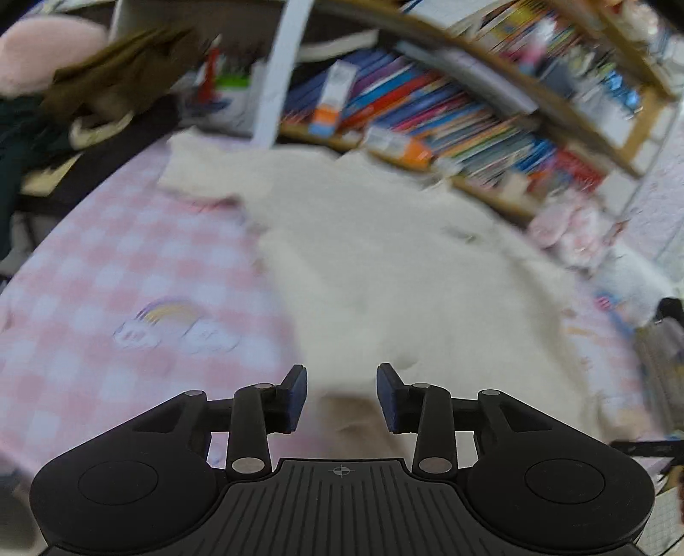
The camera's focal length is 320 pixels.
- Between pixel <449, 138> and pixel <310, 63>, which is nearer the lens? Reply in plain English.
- Pixel <310, 63> is closer to the camera.
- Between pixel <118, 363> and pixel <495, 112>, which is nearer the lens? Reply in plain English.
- Pixel <118, 363> is closer to the camera.
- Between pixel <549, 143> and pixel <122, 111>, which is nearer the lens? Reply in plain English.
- Pixel <122, 111> is closer to the camera.
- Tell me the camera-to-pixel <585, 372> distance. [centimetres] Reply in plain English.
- 35.7cm from the camera.
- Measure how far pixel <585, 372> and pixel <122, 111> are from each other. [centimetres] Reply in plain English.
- Best guess: 78.5cm.
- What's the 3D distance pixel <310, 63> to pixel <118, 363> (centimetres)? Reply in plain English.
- I get 60.6cm.
